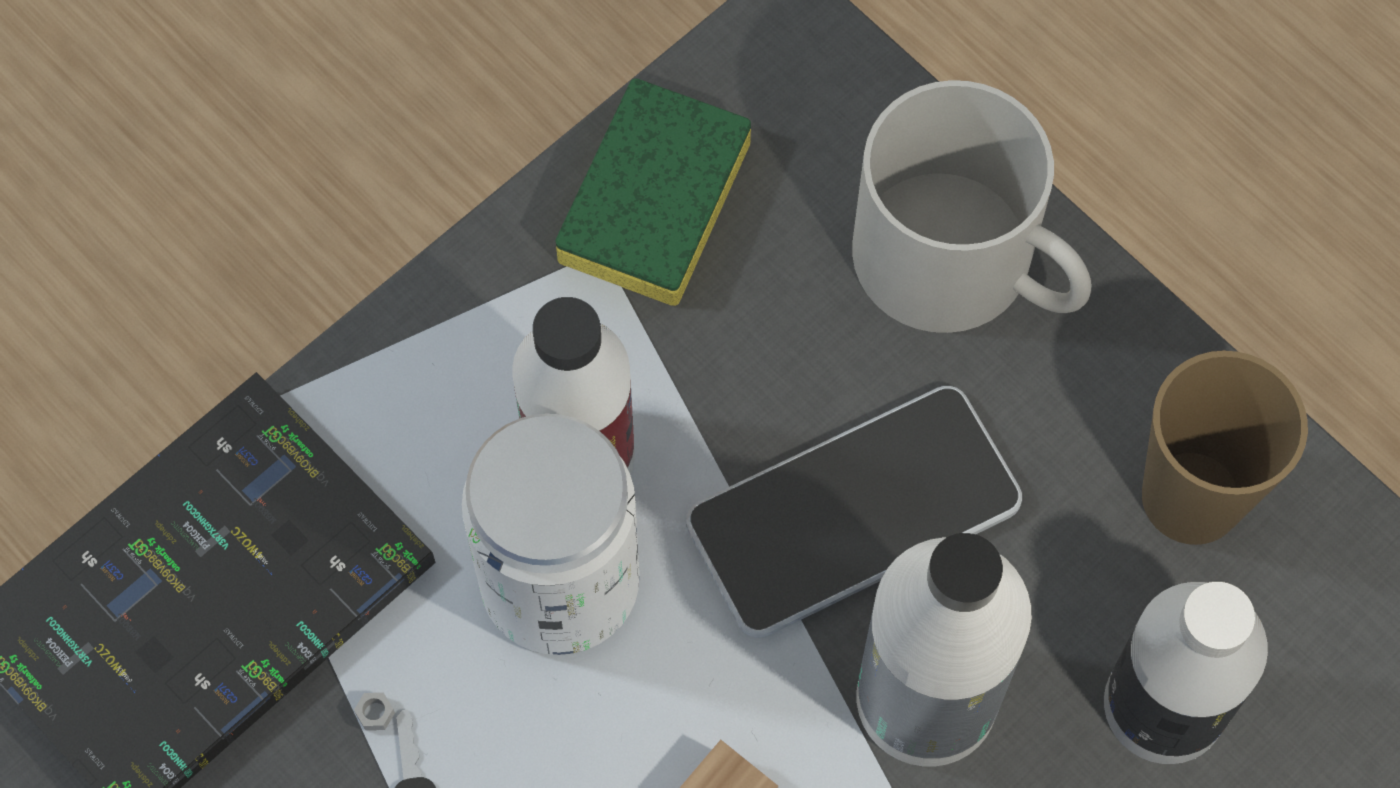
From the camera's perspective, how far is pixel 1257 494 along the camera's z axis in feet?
3.950

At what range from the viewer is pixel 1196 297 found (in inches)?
80.32

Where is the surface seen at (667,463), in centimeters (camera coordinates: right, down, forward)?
(-1.6, 3.4, 130.7)

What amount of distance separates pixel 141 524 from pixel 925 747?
1.278ft

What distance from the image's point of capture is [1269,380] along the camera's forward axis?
4.017 ft

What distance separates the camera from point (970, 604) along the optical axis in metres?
1.080

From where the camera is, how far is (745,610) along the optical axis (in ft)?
4.165

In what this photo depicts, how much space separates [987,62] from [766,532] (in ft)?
3.011

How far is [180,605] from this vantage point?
4.139 feet

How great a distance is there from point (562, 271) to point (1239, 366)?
344mm

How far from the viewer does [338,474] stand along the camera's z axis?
50.67 inches

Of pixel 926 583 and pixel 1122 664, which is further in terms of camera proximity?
pixel 1122 664

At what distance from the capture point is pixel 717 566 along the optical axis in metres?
1.278

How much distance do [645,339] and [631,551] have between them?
0.534 feet

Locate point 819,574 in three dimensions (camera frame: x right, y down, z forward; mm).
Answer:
(57, 87, 1276)

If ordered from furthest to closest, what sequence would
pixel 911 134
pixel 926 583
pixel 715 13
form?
pixel 715 13 > pixel 911 134 > pixel 926 583

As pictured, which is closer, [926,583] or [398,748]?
[926,583]
